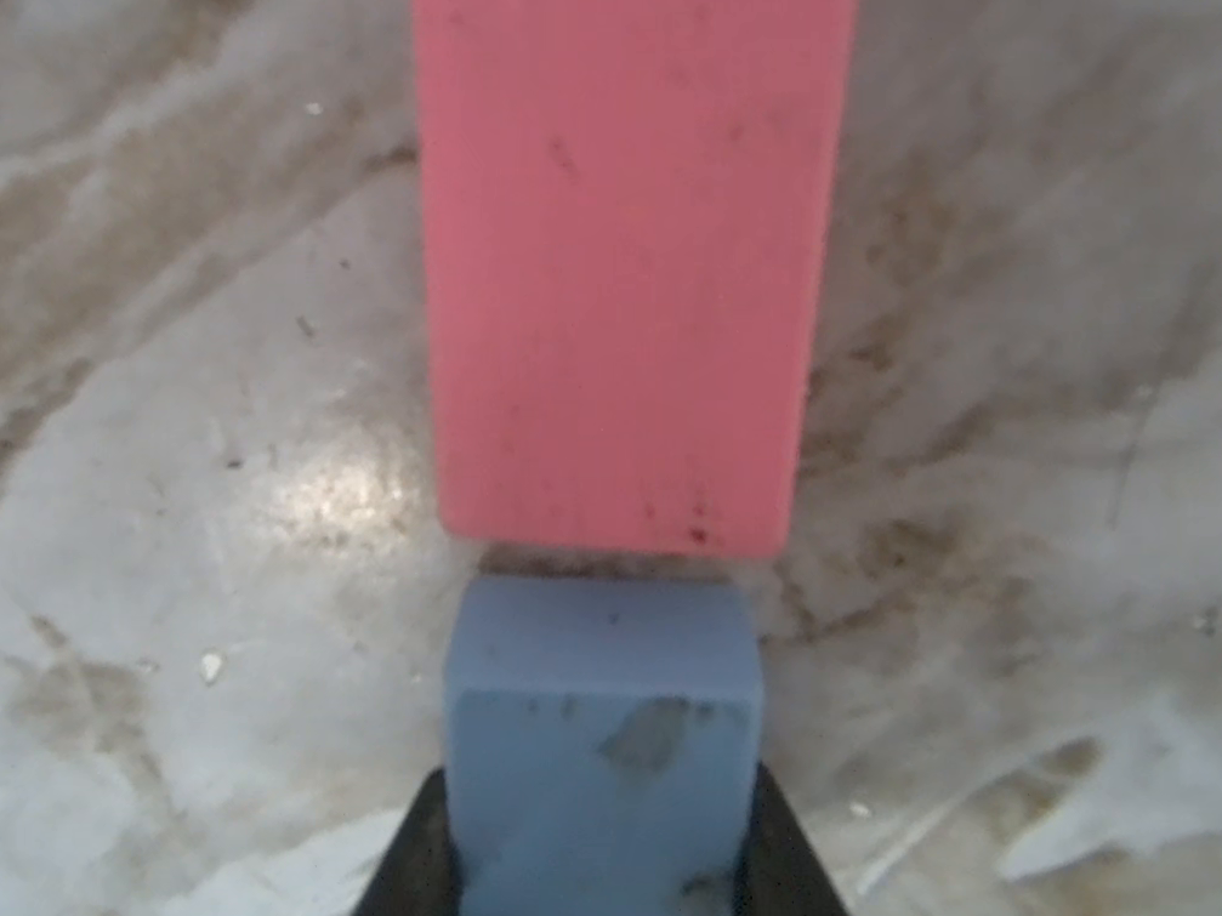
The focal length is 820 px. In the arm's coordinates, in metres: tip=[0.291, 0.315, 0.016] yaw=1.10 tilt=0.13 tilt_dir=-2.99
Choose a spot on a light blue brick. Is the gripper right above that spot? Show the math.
Light blue brick: pixel (602, 761)
Spot straight below the gripper: (605, 810)
Offset right in the picture ≈ 0.001 m
Offset up in the picture ≈ 0.022 m
Picture right, in the arm's axes = (cos(yaw), sin(yaw)) = (cos(1.10), sin(1.10)) = (0.454, 0.891)
Picture up, in the arm's axes = (-sin(yaw), cos(yaw)) = (-0.891, 0.454)
Move = offset right · picture right + offset up · picture up = 0.001 · (0.454, 0.891) + 0.022 · (-0.891, 0.454) = (-0.019, 0.011) m
Goal = tip + move = (0.291, 0.315) + (-0.019, 0.011) = (0.272, 0.326) m
Length of the move = √((-0.019)² + 0.011²) = 0.022 m
Lined up (within 0.02 m)? 0.022 ≥ 0.02, so no
